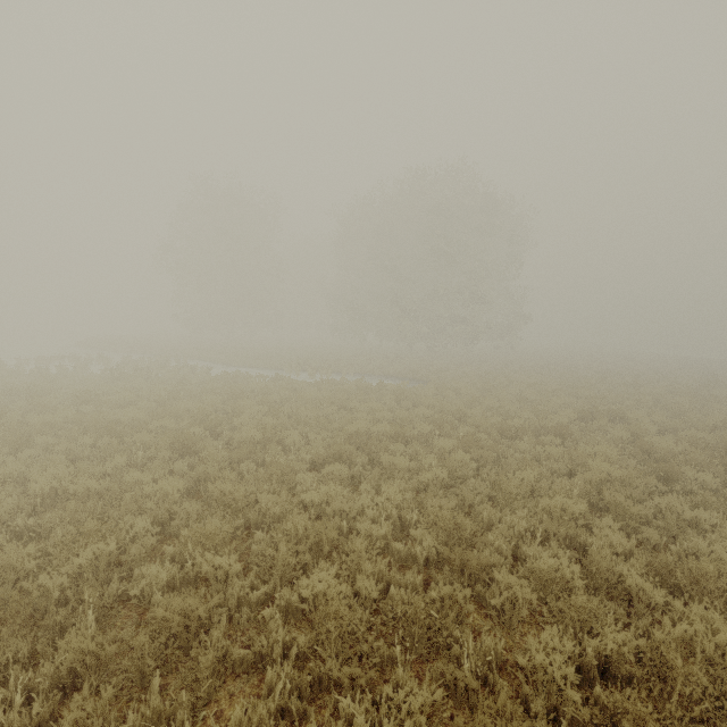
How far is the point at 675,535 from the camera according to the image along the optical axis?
6.01 metres

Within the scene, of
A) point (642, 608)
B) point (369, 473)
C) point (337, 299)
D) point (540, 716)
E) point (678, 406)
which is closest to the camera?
point (540, 716)

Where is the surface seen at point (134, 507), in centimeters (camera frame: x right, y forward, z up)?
(-350, 556, -220)

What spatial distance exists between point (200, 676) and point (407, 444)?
7.43 m

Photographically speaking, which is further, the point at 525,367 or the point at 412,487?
the point at 525,367

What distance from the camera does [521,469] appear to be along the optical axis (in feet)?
24.6

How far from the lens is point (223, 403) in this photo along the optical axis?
13.1 metres

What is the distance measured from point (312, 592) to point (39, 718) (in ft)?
7.51

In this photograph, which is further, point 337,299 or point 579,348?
point 579,348

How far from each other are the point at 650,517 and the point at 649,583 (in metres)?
2.51

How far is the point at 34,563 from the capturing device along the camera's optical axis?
4.14m

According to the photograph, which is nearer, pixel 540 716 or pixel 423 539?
pixel 540 716

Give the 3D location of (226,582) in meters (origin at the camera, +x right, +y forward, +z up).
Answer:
(-1.70, 4.52, -2.72)

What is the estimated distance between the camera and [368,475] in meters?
7.75

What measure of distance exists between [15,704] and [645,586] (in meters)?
6.21

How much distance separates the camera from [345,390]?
15125 millimetres

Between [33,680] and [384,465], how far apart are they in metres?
5.54

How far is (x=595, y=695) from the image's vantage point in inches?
125

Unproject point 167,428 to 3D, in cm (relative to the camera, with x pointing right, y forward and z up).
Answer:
(-517, 959, -172)

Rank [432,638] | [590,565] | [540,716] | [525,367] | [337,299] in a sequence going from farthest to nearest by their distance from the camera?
[337,299] → [525,367] → [590,565] → [432,638] → [540,716]

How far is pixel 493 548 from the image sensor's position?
201 inches
